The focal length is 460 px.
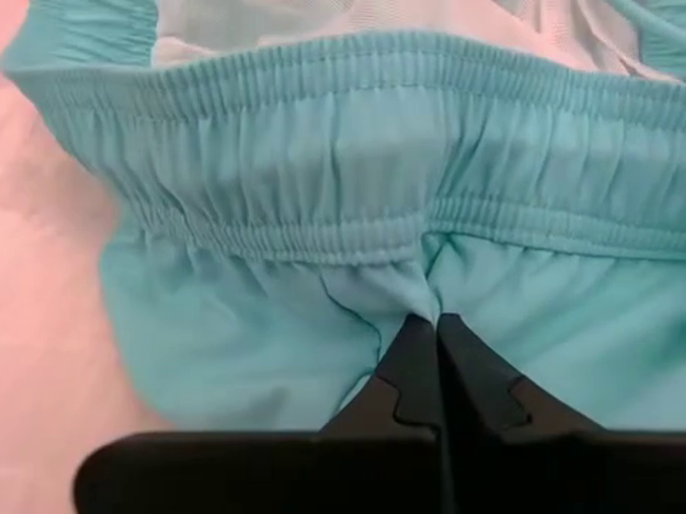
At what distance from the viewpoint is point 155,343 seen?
0.146 meters

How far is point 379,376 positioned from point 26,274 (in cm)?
15.7

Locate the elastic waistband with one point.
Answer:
[400, 227]

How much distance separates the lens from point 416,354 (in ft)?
0.263

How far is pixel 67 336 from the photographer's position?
165 mm

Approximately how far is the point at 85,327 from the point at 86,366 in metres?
0.013

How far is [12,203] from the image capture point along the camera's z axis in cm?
18.6

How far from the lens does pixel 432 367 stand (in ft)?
0.246

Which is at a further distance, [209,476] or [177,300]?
[177,300]

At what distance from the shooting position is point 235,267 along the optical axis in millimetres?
146

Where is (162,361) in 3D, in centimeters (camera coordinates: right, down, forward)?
(-5.4, 3.1, 14.4)

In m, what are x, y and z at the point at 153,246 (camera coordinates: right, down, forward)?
(-0.060, -0.003, 0.153)

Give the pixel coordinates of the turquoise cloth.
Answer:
(408,291)

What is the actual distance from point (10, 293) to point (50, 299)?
14mm

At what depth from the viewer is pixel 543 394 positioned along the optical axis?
2.54 inches

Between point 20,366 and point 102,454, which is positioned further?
point 20,366

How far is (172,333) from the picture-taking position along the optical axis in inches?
5.72

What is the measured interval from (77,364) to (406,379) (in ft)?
0.437
